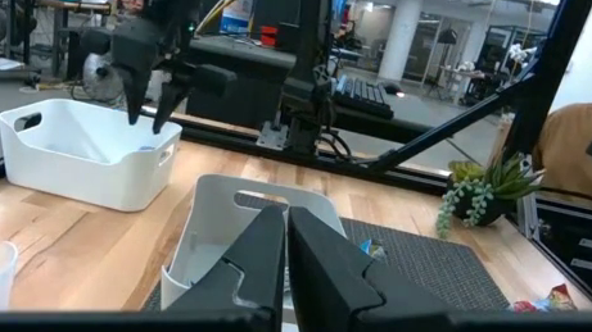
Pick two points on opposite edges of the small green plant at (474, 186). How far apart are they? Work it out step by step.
Actual span ≈ 18.1 cm
Endpoints: (441, 205), (524, 159)
Span in the image = sqrt((524 - 441)^2 + (205 - 159)^2) = 95 px
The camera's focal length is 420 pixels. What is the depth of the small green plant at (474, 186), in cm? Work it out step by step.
Distance = focal length * actual span / span in the image = 420 * 18.1 / 95 = 80.0 cm
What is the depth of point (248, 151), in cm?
94.9
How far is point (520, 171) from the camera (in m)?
0.767
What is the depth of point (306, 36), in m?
0.700
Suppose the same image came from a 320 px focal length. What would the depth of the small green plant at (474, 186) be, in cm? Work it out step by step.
Distance = focal length * actual span / span in the image = 320 * 18.1 / 95 = 61.0 cm
